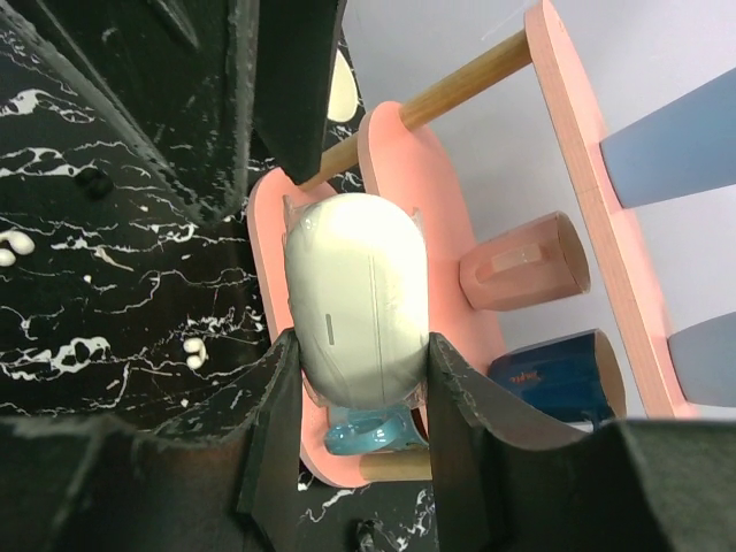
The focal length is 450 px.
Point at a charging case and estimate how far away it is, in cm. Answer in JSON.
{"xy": [353, 247], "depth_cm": 11.4}
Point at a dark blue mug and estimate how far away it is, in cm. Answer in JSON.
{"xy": [560, 376], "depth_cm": 39.1}
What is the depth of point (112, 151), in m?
0.422
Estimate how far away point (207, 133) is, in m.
0.091
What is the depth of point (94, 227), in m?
0.391
